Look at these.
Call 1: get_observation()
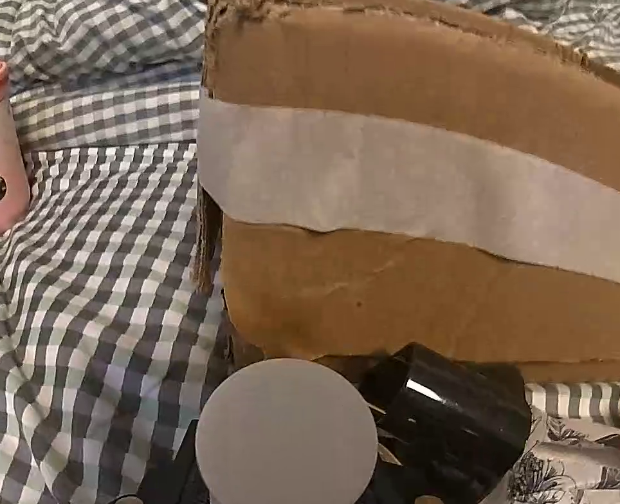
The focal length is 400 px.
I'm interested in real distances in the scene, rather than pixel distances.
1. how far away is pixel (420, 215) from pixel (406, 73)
~3.7 cm.
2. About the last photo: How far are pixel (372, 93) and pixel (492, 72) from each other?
~2.7 cm.
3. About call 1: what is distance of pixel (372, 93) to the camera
~7.7 cm.
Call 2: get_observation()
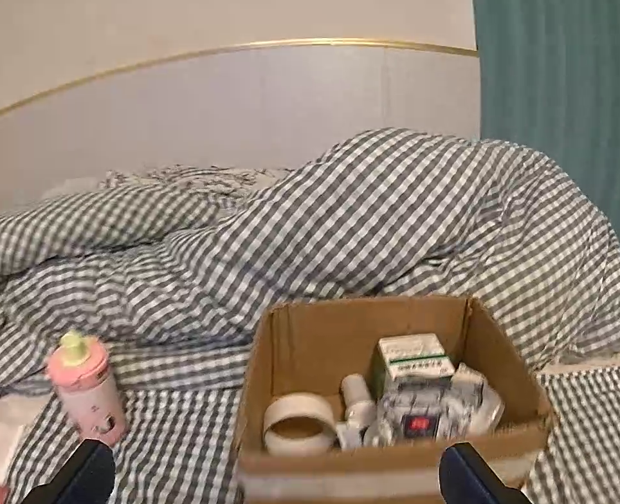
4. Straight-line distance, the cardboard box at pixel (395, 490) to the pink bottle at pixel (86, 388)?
~37.2 cm.
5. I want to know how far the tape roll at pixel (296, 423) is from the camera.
~40.7 cm.
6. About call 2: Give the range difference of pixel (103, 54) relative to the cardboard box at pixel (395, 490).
~88.1 cm.
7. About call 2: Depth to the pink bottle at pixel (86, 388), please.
~40.6 cm.
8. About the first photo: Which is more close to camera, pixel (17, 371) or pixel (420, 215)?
Pixel (420, 215).
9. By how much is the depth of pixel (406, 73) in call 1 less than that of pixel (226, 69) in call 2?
113.2 cm.
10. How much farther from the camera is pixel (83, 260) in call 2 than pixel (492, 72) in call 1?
48.1 cm.
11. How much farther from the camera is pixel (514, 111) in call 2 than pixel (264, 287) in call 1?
120.0 cm.
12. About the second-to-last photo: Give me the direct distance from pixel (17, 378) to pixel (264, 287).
~13.6 cm.
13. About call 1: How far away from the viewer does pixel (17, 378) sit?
~14.2 cm.
